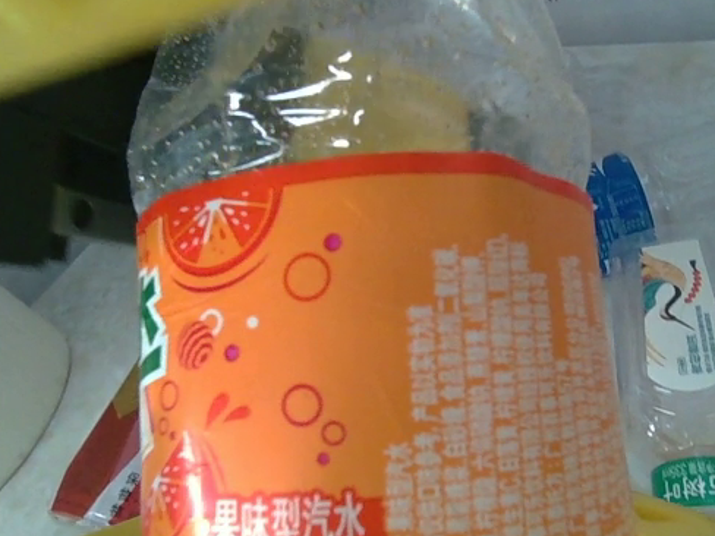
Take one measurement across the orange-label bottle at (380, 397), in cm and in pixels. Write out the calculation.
Actual span ~ 4.8 cm
Opposite edges: (140, 401), (614, 394)
Span in pixels = sqrt((614 - 140)**2 + (401 - 394)**2) = 474 px
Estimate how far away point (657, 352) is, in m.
0.241
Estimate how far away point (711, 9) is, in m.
0.436
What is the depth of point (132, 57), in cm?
11.2
